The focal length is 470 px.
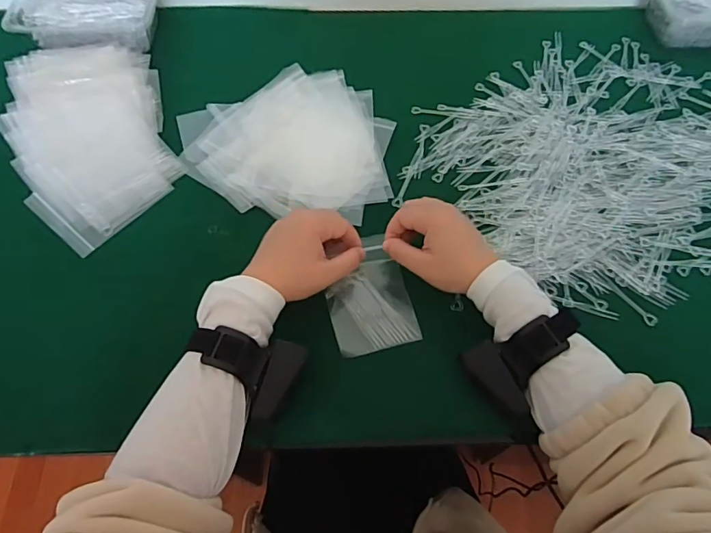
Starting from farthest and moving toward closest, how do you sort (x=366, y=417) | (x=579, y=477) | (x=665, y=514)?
(x=366, y=417) → (x=579, y=477) → (x=665, y=514)

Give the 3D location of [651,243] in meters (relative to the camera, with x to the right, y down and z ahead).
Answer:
(0.315, -0.024, 0.495)

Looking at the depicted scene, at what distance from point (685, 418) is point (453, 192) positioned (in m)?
0.314

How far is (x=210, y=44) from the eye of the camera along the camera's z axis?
0.882 meters

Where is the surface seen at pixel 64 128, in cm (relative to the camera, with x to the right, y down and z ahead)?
(-31.7, -14.9, 54.4)

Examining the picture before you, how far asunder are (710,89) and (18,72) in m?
0.842

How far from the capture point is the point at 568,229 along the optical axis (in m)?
0.500

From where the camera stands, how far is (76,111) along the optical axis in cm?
55.2

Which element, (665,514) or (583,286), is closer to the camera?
(665,514)

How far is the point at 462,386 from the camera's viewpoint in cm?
49.8

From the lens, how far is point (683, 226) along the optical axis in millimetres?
506

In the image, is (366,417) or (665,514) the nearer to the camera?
(665,514)

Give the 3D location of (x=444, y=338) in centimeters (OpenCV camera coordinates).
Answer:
(9.7, 7.9, 50.6)

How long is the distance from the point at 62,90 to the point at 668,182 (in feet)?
2.263

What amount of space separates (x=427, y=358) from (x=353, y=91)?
0.331 m

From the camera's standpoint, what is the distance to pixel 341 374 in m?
0.532

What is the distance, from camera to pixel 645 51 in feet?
2.143

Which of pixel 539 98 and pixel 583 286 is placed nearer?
pixel 583 286

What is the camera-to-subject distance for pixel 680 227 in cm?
50.6

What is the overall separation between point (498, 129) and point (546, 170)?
0.082 metres

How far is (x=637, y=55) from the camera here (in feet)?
2.127

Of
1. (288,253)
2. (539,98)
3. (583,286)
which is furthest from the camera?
(539,98)

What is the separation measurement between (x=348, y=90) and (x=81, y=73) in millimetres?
305
